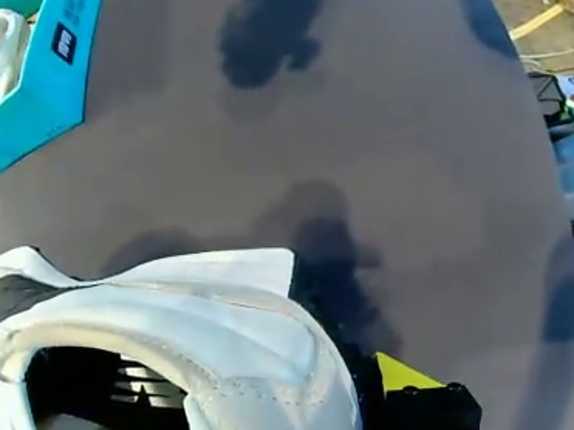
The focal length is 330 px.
Prompt: From where this photo was taken, how far away is the spot at pixel (102, 167) in cm? Just the number.
Response: 39.2

Prompt: Distance of the spot at pixel (186, 203) from camera < 20 cm?
Response: No.

Prompt: Say how far the spot at pixel (350, 61) is from the spot at pixel (186, 203). Report lengths in cm. Just the number.
Response: 26.3

Prompt: what depth is the spot at pixel (446, 167) at
Report lengths in cm. Just the number.
Response: 35.0

Prompt: Is distance camera to the spot at pixel (68, 246) smaller than 21 cm?
Response: No.

Prompt: What distance separates the spot at pixel (348, 10) from the camera in cm? Just the number.
Response: 38.2

Prompt: How far is the spot at pixel (350, 61) from where the picture was taken in cm? Just the number.
Response: 37.4

Prompt: What is the Euclidean distance between the spot at pixel (68, 246) and the spot at pixel (102, 167) in cm? Just the number.
Response: 12.0

